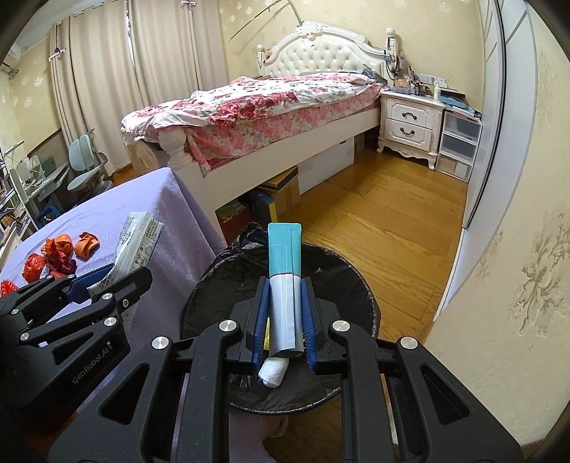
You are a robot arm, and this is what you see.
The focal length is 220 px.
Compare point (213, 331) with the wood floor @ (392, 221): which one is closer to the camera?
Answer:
point (213, 331)
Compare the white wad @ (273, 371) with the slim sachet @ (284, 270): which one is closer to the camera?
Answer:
the slim sachet
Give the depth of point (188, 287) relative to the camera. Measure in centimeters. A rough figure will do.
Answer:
31 centimeters
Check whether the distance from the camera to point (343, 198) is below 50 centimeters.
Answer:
no
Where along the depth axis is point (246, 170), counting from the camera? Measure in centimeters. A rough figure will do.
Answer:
90 centimeters
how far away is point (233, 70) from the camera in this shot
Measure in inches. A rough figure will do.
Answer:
106 inches
